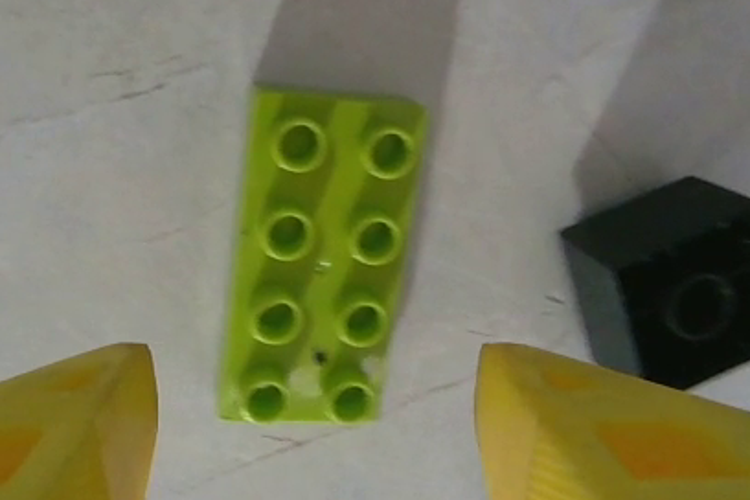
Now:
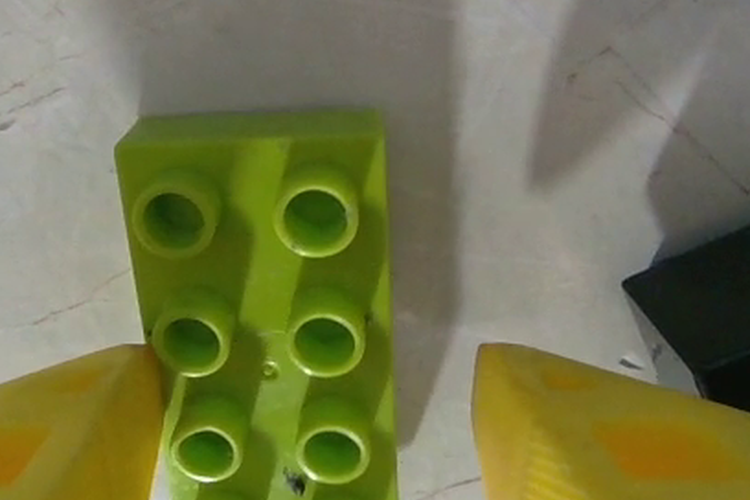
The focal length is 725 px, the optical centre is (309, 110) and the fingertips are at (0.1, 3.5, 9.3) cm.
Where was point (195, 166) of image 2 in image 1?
[308, 115]
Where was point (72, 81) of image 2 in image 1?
[213, 59]
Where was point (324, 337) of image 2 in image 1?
[374, 238]
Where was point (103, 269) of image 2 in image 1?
[207, 202]
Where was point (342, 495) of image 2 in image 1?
[357, 364]
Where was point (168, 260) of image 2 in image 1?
[290, 172]
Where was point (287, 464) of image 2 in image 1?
[317, 342]
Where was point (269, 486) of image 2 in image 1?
[295, 362]
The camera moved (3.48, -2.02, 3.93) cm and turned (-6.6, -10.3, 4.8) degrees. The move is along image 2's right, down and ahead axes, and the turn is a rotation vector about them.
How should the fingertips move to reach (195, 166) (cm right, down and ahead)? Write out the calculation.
Match in image 1: (308, 115)
Lens distortion: small
Without the rotation = (308, 115) rotated by (6.6, 10.3, -4.8) degrees = (437, 25)
Parallax in x = 437 - 195 = 242 px
Pixels from centre = 437 - 309 = 128 px
Depth = (focal length * move right - pixels from centre * move ahead) / parallax = (725 * 3.48 - 128 * 3.93) / 242 = (2523 - 503.04) / 242 = 2019.96 / 242 = 8.3 cm
Right of the camera = (x - centre x) * depth / focal length = (195 - 309) * 8.3 / 725 = -1.3 cm
Down from the camera = (y - centre y) * depth / focal length = (166 - 110) * 8.3 / 725 = 0.6 cm
Offset = (right, down, depth) - fingertips = (-1.3, 0.6, 8.3) - (0.1, 3.5, 9.3) = (-1.4, -2.9, -1.0) cm
Is that point where the fingertips would close? no
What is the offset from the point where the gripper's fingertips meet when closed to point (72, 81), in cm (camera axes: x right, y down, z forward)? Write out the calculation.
Match in image 1: (213, 59)
Lens distortion: small
Without the rotation = (213, 59) rotated by (6.6, 10.3, -4.8) degrees = (336, -23)
Parallax in x = 336 - 72 = 264 px
Pixels from centre = 336 - 309 = 27 px
Depth = (focal length * move right - pixels from centre * move ahead) / parallax = (725 * 3.48 - 27 * 3.93) / 264 = (2523 - 106.11) / 264 = 2416.89 / 264 = 9.2 cm
Right of the camera = (x - centre x) * depth / focal length = (72 - 309) * 9.2 / 725 = -3.0 cm
Down from the camera = (y - centre y) * depth / focal length = (81 - 110) * 9.2 / 725 = -0.4 cm
Offset = (right, down, depth) - fingertips = (-3.0, -0.4, 9.2) - (0.1, 3.5, 9.3) = (-3.1, -3.9, -0.1) cm
Is that point where the fingertips would close? no
